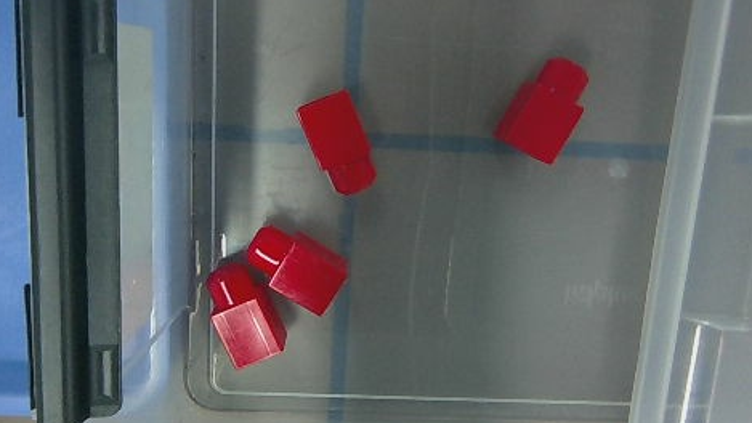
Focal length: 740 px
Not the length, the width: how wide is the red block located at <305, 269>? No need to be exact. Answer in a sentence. To fit around the red block located at <305, 269>, the fingers should spread 3 centimetres.
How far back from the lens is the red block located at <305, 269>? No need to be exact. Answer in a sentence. The distance from the camera to the red block located at <305, 269> is 42 centimetres.
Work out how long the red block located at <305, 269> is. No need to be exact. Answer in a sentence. The longest measurement of the red block located at <305, 269> is around 6 centimetres.
